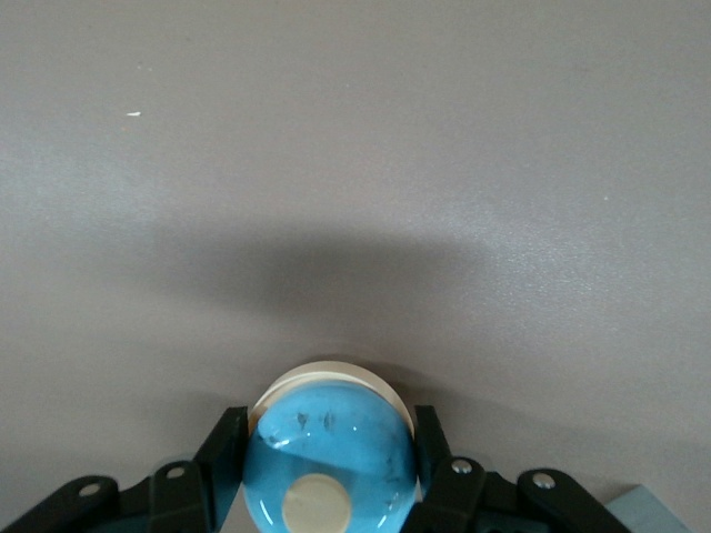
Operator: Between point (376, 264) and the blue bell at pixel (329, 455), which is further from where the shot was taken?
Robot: point (376, 264)
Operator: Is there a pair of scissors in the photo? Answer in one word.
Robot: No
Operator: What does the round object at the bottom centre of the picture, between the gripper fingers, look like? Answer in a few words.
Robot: A blue call bell
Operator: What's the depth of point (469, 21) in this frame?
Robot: 17.1 centimetres
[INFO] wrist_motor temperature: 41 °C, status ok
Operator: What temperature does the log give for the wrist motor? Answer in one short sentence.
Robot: The wrist motor is at 41 °C.
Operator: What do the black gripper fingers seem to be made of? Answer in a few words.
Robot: Black plastic
